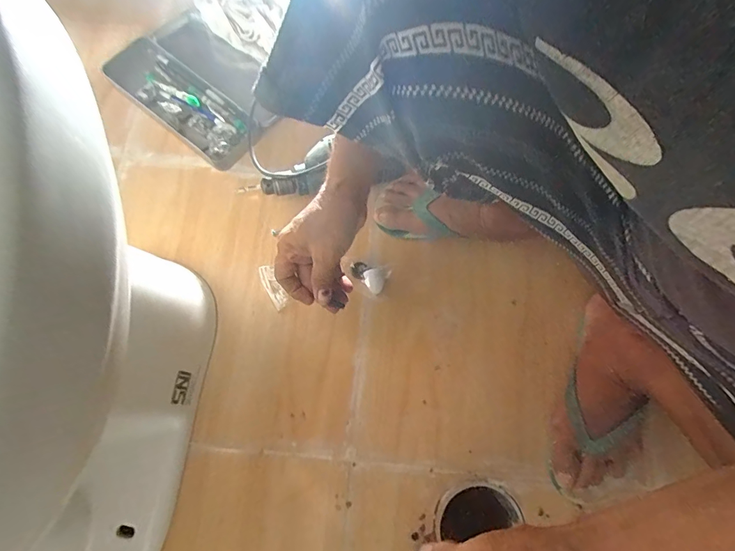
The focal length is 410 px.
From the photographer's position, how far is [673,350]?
0.368 metres

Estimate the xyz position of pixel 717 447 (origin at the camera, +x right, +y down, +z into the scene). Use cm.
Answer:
(33.0, 16.3, 38.5)

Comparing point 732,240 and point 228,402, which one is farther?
point 228,402

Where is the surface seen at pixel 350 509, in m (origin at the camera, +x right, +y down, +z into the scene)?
(-0.021, 0.296, 0.517)

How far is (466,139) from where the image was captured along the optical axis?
0.256 m

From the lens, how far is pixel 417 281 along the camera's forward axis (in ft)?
1.931

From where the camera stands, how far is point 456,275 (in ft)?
1.958

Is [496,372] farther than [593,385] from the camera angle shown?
Yes

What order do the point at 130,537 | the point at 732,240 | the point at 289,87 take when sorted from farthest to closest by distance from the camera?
the point at 130,537, the point at 289,87, the point at 732,240

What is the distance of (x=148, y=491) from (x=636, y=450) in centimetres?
61.6

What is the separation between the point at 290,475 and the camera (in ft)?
1.718

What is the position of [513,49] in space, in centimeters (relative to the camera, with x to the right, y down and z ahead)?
(7.8, -12.1, 21.8)

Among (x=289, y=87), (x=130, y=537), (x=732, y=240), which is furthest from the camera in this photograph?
(x=130, y=537)

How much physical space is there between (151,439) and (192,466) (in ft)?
0.224

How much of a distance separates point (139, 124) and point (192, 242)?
0.214 metres

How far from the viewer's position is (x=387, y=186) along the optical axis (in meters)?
0.608

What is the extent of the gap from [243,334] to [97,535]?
0.894 feet

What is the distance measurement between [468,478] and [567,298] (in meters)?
0.293

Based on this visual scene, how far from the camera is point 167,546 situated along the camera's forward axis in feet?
1.658

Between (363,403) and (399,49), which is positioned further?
(363,403)

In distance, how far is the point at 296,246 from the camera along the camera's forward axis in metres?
0.449

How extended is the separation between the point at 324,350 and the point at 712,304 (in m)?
0.425

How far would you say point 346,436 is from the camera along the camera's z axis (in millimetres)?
541
